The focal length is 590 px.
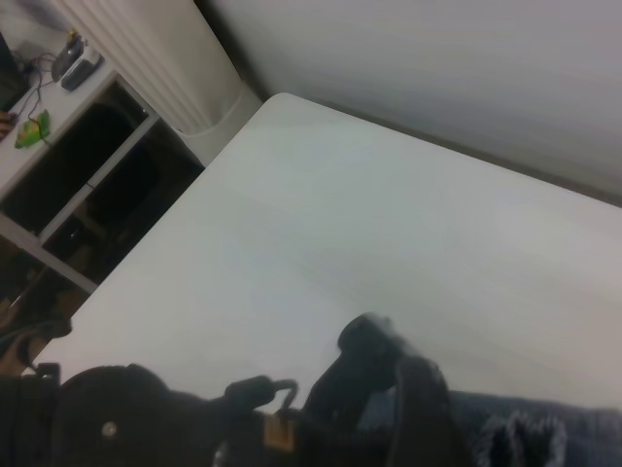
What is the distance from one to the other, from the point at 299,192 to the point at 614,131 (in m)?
0.360

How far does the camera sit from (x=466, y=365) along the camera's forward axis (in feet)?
1.716

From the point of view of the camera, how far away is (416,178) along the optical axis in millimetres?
675

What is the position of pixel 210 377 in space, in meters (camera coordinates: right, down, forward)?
(-0.106, 0.155, 0.658)

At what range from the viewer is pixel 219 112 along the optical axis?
41.20 inches

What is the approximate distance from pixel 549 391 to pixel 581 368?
0.031m

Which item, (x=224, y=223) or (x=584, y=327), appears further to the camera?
(x=224, y=223)

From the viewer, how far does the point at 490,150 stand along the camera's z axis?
0.718 metres

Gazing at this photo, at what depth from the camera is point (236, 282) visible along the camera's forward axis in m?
0.716

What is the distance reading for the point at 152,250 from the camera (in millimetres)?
838

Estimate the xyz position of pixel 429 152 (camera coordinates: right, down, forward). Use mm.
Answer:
(143, -100, 689)

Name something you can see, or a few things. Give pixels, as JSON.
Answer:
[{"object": "waistband", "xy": [514, 438]}]

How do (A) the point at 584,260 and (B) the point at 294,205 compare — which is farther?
(B) the point at 294,205

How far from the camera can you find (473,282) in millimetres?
566

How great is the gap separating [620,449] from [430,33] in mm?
419

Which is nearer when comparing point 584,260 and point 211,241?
point 584,260

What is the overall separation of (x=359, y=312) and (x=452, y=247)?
0.116 m

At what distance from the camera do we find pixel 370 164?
72.1 cm
